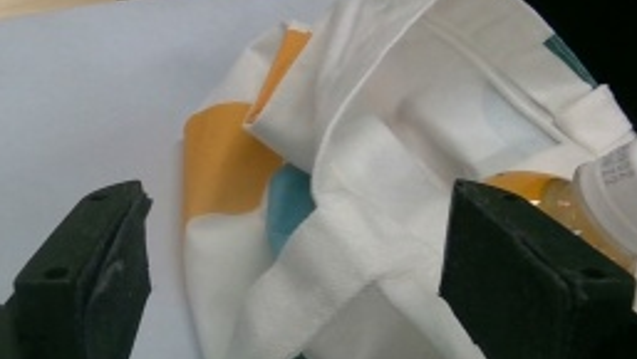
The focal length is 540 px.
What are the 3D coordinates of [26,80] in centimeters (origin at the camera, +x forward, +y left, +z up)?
(26.3, 15.3, 5.2)

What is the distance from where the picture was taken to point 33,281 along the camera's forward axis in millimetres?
64

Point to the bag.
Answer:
(410,85)

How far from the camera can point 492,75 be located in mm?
255

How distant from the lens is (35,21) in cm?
28.6

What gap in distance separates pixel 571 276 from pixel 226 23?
1.075 ft

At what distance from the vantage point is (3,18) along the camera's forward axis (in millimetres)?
278

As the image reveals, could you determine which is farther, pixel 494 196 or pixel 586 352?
pixel 494 196

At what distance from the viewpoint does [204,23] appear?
1.158 feet

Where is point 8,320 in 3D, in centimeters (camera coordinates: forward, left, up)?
(6.3, 3.9, -1.8)

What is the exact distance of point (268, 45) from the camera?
27.9 cm

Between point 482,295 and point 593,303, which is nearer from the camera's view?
point 593,303

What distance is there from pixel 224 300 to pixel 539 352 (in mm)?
178

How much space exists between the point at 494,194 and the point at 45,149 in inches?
8.78

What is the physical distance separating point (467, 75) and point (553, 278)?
191 millimetres

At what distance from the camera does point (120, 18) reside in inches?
12.56

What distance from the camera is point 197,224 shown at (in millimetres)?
246

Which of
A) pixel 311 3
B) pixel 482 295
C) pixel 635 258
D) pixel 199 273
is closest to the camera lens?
pixel 482 295
